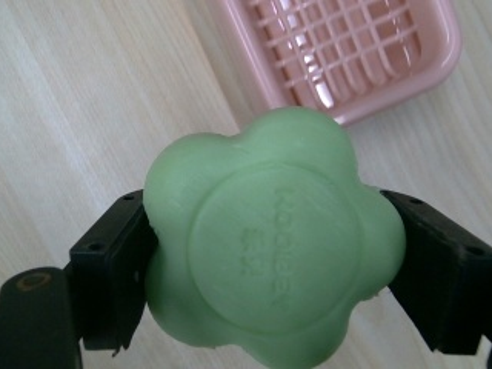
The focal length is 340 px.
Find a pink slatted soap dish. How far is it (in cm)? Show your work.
Location: (437, 65)
Opposite edges: (248, 62), (454, 62)
Apparent size = 454 − 248 = 206 px
Physical size ≈ 8.3 cm
Depth = focal length × physical size ÷ apparent size = 340 × 8.3 ÷ 206 = 13.7 cm
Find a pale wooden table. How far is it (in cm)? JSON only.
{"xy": [23, 116], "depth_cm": 16.4}
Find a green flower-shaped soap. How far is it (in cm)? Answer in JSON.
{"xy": [272, 240], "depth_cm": 6.8}
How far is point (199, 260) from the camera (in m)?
0.070
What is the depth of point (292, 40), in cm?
16.0
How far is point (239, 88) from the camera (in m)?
0.165
